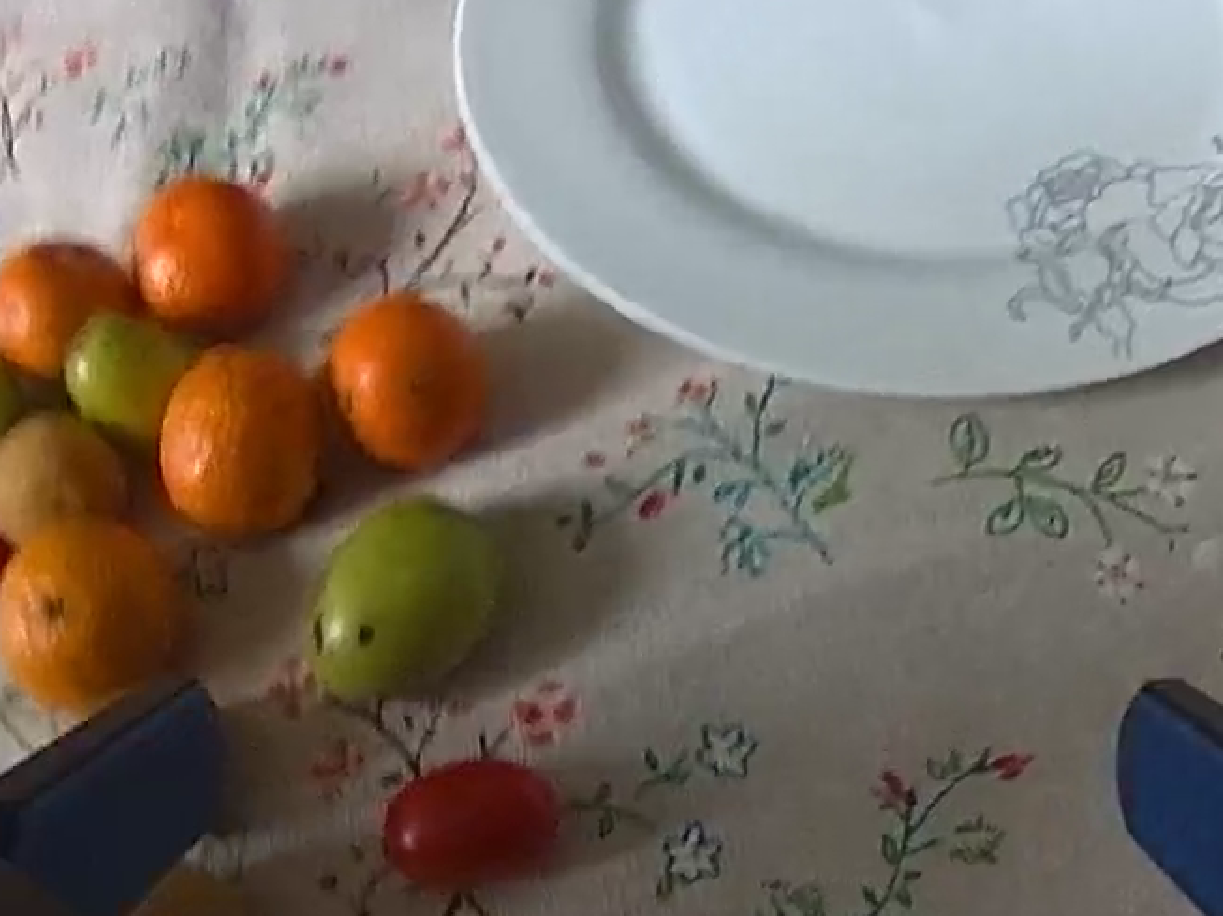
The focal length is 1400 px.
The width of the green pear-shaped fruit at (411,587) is 2.9 cm.
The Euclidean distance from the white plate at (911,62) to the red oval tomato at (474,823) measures 17.9 cm.
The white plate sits 28.9 cm from the camera.
